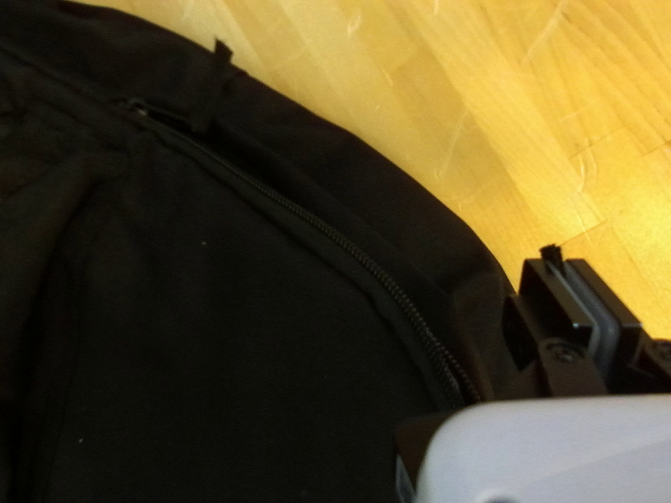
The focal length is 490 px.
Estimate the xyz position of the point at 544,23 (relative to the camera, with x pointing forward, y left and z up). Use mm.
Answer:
(239, -103, 112)

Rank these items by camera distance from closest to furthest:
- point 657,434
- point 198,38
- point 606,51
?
point 657,434, point 606,51, point 198,38

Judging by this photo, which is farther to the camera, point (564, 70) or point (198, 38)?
point (198, 38)

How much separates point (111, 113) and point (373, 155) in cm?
12.9

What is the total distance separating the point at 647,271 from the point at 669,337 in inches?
1.46

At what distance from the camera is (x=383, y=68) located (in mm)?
271

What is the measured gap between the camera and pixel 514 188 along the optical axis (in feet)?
0.848

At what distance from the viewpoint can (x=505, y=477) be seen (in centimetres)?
6.8

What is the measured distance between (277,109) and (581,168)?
16.1cm

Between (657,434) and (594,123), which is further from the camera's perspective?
(594,123)

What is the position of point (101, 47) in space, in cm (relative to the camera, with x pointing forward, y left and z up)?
(25.5, 11.8, 10.3)

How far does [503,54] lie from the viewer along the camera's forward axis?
0.248m

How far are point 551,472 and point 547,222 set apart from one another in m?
0.210

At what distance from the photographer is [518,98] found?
0.249m

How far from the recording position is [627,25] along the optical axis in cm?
22.7

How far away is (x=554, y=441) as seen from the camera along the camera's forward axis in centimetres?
7.2

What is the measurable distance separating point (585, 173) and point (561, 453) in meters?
0.210

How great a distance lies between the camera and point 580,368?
0.106 meters

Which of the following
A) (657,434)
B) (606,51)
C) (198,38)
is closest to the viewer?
(657,434)

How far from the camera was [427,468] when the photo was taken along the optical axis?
0.075 metres

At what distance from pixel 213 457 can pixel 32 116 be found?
177 millimetres

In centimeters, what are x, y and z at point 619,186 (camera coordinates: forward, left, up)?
(24.0, -14.3, 3.3)

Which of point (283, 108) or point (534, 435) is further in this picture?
point (283, 108)
